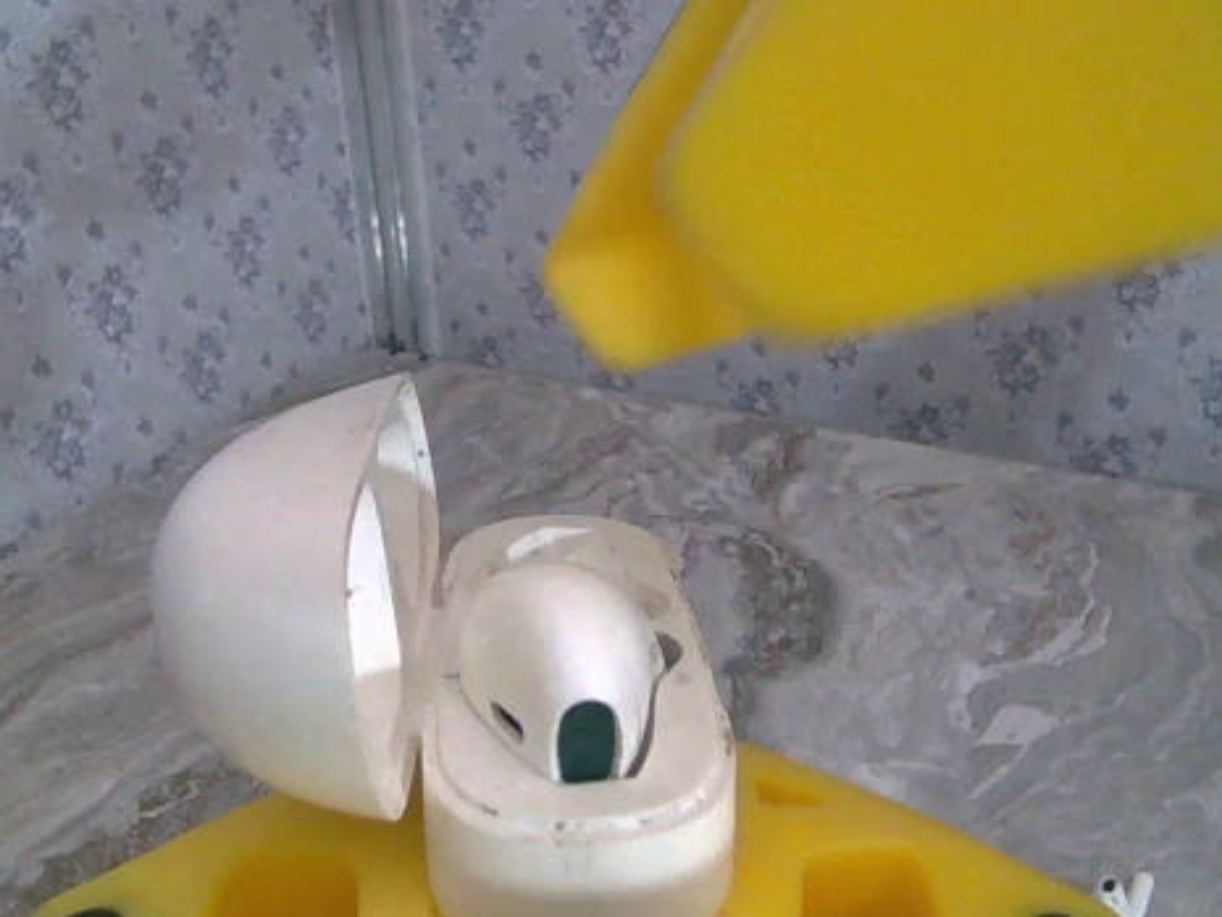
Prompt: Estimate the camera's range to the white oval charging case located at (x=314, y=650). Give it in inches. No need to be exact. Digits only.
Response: 2

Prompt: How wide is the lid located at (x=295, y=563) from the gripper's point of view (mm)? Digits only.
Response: 16

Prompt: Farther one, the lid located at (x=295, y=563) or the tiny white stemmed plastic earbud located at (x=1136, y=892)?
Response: tiny white stemmed plastic earbud

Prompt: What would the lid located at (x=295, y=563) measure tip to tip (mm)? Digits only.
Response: 23

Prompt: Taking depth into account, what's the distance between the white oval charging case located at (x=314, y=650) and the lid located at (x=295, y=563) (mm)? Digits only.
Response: 5

